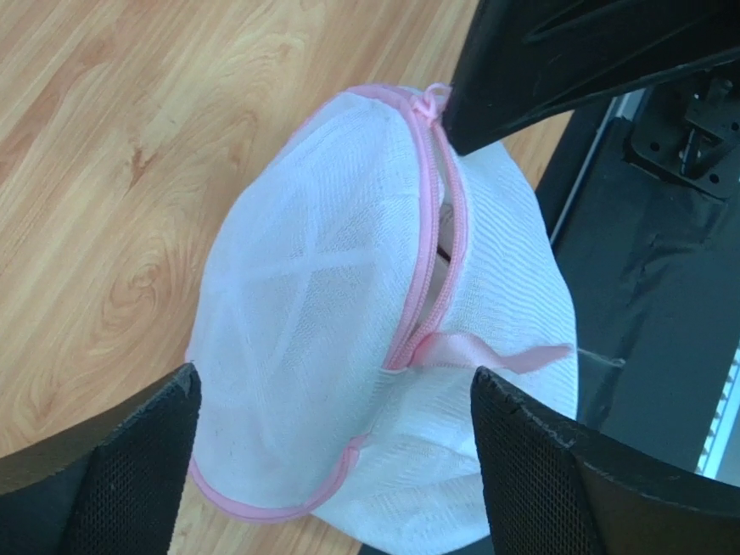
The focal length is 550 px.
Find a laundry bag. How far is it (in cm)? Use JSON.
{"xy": [384, 285], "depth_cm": 14.8}
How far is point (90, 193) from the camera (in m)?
0.30
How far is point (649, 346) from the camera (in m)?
0.31
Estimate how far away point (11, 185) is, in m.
0.29
